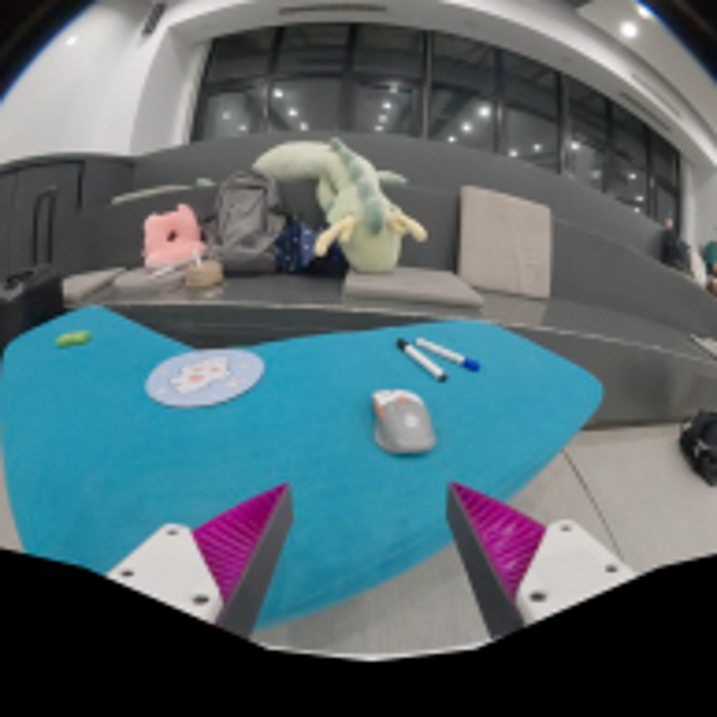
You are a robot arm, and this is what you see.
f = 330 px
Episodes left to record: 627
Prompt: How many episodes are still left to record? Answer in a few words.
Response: 627 episodes

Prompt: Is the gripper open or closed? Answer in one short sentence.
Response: The gripper is open.

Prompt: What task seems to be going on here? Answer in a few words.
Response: Picking up or arranging tabletop items

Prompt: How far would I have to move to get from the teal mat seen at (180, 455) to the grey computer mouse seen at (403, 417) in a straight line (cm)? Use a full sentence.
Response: Measured in 3D, the distance from the teal mat seen at (180, 455) to the grey computer mouse seen at (403, 417) is 26.0 cm.

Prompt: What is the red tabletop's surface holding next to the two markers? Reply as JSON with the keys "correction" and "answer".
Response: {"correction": "The tabletop is blue, not red.", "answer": "a computer mouse"}

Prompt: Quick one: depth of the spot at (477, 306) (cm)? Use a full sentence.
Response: Measured from the camera, the spot at (477, 306) is 100.0 cm away.

